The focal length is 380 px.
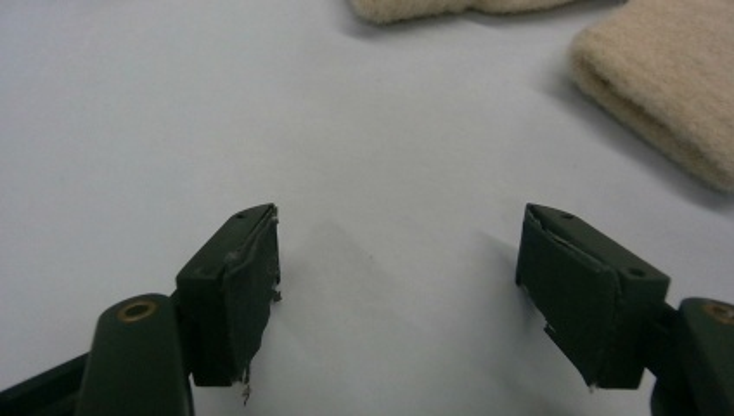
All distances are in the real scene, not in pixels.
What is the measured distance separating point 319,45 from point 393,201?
7.9 centimetres

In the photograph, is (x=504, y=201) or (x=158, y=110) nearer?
(x=504, y=201)

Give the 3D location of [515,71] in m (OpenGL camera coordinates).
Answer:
(0.058, 0.053, -0.147)

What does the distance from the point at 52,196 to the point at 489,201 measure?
0.469 ft

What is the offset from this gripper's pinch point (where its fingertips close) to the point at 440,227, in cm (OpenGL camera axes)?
(1.4, 0.0, -0.3)

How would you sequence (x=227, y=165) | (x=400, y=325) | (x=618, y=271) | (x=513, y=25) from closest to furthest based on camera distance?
(x=618, y=271) → (x=400, y=325) → (x=227, y=165) → (x=513, y=25)

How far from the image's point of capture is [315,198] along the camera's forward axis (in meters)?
0.121

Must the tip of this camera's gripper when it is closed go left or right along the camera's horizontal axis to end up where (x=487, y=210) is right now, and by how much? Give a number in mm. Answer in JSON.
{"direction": "right", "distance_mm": 29}

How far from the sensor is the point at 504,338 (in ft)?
0.328

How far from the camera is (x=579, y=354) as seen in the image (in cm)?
7.0

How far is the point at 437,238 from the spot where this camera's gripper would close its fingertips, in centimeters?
1.3

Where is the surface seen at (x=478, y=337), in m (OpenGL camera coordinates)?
(0.030, -0.035, -0.100)

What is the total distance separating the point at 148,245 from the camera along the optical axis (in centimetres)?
11.5

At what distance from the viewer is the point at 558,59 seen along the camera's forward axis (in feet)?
0.491

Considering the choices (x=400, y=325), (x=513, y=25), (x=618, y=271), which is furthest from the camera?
(x=513, y=25)

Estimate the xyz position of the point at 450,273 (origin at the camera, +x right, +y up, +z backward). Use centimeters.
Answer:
(2.4, -1.9, -10.9)

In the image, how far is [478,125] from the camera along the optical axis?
13.4 cm

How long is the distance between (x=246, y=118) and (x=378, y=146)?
0.050 meters

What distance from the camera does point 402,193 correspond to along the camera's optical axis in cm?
12.2

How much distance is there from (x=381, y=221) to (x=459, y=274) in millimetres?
28

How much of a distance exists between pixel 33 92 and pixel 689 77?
0.761 ft

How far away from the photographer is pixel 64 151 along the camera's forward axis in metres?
0.132

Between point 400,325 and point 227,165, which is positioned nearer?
point 400,325

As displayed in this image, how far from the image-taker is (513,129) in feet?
0.438

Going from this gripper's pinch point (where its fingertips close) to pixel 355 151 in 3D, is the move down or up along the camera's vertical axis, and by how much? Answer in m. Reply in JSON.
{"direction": "up", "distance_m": 0.026}

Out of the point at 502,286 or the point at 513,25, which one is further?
the point at 513,25

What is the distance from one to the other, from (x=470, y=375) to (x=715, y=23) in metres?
0.142
